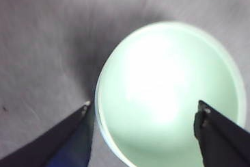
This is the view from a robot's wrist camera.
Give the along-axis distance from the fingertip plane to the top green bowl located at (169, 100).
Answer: Looking down the gripper's axis, the fingertips are behind the top green bowl located at (169, 100) by 0.191 m.
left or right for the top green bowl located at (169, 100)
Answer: For alignment with the top green bowl located at (169, 100), the direction of travel is right.
